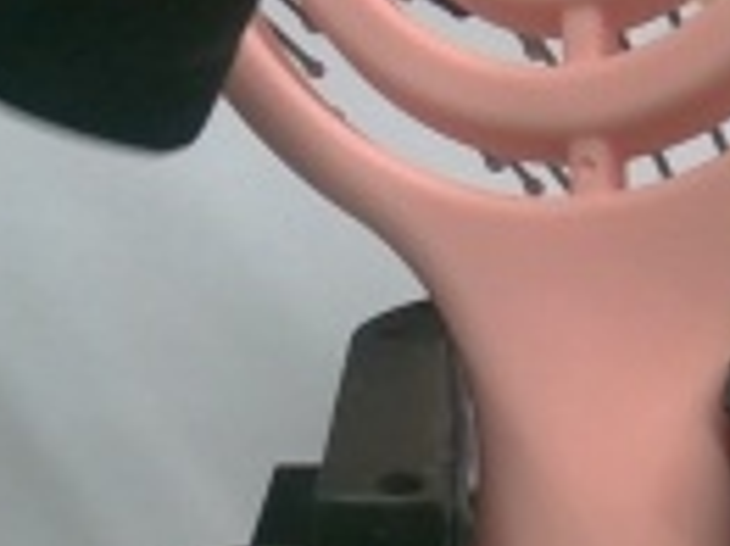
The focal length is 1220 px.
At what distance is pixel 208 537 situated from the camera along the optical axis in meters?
0.221

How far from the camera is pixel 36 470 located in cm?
22.8

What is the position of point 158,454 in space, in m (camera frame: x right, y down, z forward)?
(-0.039, 0.035, 0.236)

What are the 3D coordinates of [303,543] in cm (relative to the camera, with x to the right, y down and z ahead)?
(-0.3, 1.5, 6.6)

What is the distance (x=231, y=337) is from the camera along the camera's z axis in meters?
0.268

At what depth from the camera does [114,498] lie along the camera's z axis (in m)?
0.225

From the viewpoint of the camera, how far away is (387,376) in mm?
79

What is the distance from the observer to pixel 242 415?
0.816ft

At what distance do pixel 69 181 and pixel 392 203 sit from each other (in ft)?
0.772

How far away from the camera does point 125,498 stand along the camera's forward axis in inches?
8.88

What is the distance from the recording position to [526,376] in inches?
2.93

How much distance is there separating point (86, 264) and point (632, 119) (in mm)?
219

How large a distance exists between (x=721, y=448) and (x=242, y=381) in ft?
0.628

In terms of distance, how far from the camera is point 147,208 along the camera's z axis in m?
0.300

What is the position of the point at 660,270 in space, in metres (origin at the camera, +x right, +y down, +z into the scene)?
(0.018, 0.000, 0.073)

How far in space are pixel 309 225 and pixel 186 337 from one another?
0.055 meters
